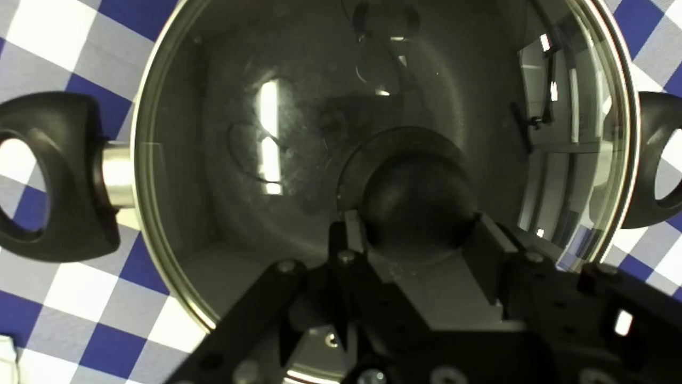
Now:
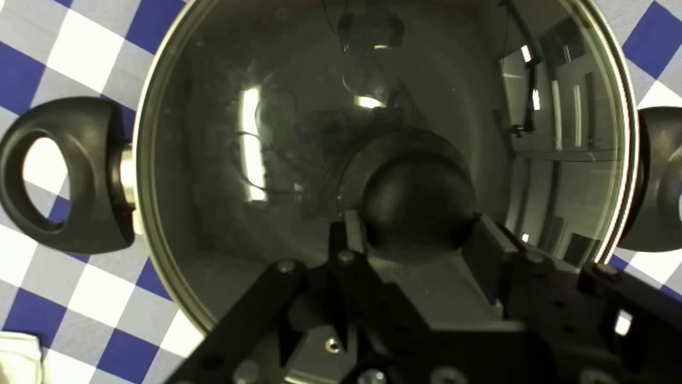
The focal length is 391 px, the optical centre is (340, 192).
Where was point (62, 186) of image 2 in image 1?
[30, 176]
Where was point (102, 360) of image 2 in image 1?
[85, 357]
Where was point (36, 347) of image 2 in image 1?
[10, 347]
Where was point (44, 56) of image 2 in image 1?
[2, 30]
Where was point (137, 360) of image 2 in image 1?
[122, 354]
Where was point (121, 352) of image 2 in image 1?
[105, 347]
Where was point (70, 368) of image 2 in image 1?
[49, 367]
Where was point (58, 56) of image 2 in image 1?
[19, 30]
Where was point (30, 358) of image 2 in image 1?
[4, 359]
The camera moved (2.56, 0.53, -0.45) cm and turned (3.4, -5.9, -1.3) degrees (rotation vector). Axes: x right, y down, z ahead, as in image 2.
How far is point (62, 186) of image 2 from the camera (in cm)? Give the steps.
Match in image 1: (30, 176)
Lens distortion: small
Corrected for the turn = (30, 176) rotated by (-3.4, 5.9, 1.3) degrees = (91, 193)
Shift in x = 91 - 62 = 29 px
Pixels from centre = 91 - 340 = -249 px
Depth = (focal length * move right - pixels from centre * move ahead) / shift = (391 * 2.56 - (-249) * (-0.45)) / 29 = (1000.96 - 112.05) / 29 = 888.91 / 29 = 30.7 cm
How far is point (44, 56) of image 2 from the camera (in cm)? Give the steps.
Match in image 1: (2, 30)
Lens distortion: small
Corrected for the turn = (2, 30) rotated by (-3.4, 5.9, 1.3) degrees = (76, 61)
Shift in x = 76 - 44 = 32 px
Pixels from centre = 76 - 340 = -264 px
Depth = (focal length * move right - pixels from centre * move ahead) / shift = (391 * 2.56 - (-264) * (-0.45)) / 32 = (1000.96 - 118.8) / 32 = 882.16 / 32 = 27.6 cm
